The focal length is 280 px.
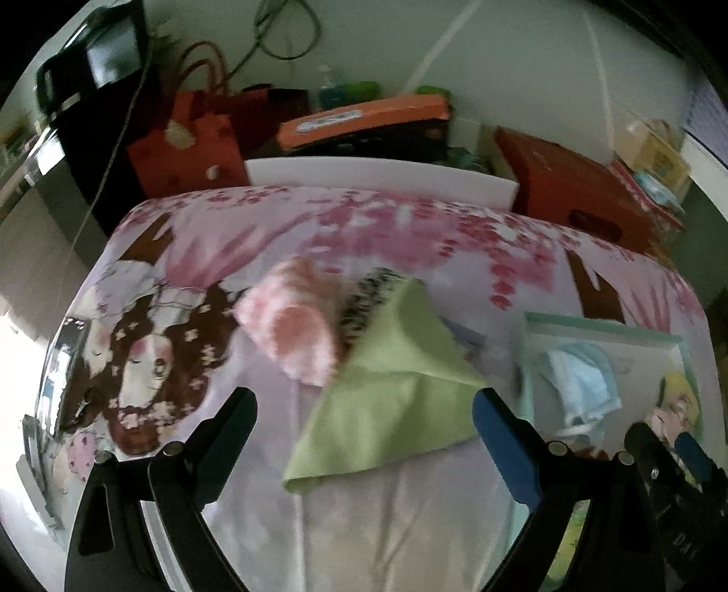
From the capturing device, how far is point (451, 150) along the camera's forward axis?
46.1 cm

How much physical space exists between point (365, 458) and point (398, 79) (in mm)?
661

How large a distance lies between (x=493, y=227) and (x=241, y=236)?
305 millimetres

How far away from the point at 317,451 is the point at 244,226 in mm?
272

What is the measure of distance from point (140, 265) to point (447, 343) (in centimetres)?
36.5

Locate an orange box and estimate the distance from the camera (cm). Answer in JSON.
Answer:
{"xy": [364, 119], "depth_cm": 29.0}

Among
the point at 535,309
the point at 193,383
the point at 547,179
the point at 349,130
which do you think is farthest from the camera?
the point at 547,179

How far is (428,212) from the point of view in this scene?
0.32 metres

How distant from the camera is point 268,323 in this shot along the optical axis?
0.16m

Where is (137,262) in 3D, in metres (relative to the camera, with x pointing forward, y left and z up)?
(0.275, 0.296, 0.068)

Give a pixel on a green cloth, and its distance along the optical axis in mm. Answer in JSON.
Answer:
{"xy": [391, 392], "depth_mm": 180}

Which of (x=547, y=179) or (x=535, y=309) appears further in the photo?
(x=547, y=179)

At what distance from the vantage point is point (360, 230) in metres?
0.30

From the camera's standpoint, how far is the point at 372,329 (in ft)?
0.58

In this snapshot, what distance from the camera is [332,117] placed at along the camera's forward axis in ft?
0.98

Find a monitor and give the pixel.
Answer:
(109,59)

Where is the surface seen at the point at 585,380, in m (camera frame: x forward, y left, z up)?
(0.160, -0.171, -0.051)

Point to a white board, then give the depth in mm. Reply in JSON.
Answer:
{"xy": [378, 178], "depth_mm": 353}

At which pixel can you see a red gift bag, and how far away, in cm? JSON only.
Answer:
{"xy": [187, 150], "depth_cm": 35.9}

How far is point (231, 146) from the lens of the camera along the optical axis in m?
0.34

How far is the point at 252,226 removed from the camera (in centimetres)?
30.9

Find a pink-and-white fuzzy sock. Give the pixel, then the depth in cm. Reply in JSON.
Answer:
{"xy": [296, 333], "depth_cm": 16.7}

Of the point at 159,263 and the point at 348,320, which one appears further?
the point at 159,263
